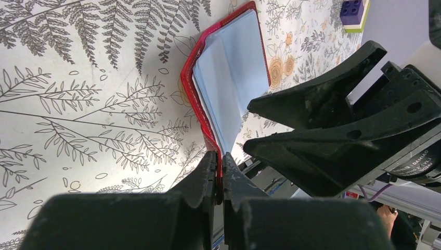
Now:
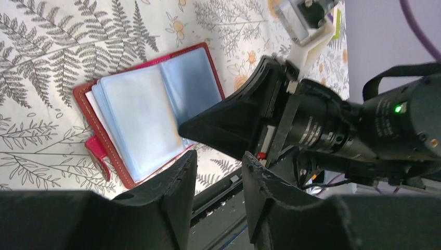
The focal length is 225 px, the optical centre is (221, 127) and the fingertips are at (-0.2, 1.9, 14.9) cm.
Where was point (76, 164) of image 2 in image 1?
[115, 137]
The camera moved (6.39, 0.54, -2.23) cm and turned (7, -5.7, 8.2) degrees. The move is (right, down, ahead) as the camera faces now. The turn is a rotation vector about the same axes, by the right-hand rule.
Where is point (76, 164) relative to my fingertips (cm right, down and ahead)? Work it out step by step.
Match in image 1: (115, 137)
Lens distortion: small
Corrected for the turn = (115, 137) rotated by (-7, 5.7, -8.2) degrees = (144, 177)
Disparity in x = 144 - 76 = 68 px
Pixels from centre = 144 - 221 = -77 px
Depth = (focal length × move right - pixels from centre × move ahead) / disparity = (225 × 6.39 - (-77) × (-2.23)) / 68 = (1437.75 - 171.71) / 68 = 1266.04 / 68 = 18.6 cm
Right of the camera ≈ -12.1 cm
Down from the camera ≈ 3.1 cm
Offset = (right, down, depth) - fingertips = (-12.1, 3.1, 18.6) - (-0.2, 1.9, 14.9) = (-11.9, 1.2, 3.7) cm
Would the fingertips close on that exact spot? no
